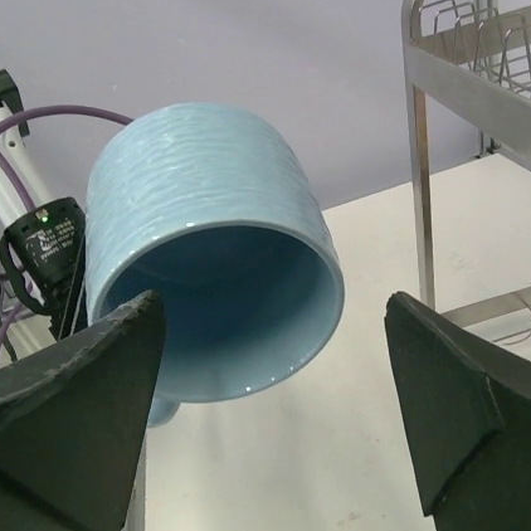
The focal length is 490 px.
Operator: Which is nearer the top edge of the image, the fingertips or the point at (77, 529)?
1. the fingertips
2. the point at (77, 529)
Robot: 1
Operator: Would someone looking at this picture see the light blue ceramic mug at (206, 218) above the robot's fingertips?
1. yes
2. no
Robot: 1
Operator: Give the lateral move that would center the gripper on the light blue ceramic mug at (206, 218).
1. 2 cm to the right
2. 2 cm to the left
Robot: 2
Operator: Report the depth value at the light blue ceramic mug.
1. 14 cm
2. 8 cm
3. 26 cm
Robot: 1
